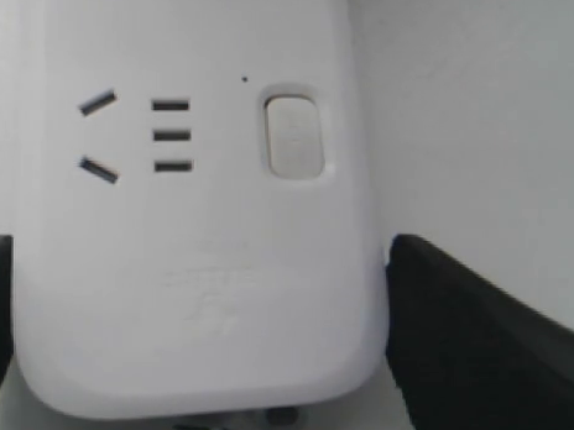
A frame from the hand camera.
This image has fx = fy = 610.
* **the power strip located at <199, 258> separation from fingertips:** 0.5 inches
